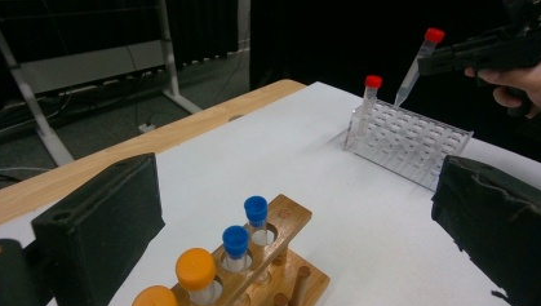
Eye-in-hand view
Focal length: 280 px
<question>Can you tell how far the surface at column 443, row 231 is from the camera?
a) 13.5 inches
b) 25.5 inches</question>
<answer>a)</answer>
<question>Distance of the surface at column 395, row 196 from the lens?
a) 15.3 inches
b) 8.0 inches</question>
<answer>a)</answer>
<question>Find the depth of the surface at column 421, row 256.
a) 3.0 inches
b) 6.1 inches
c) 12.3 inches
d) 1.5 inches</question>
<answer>c)</answer>
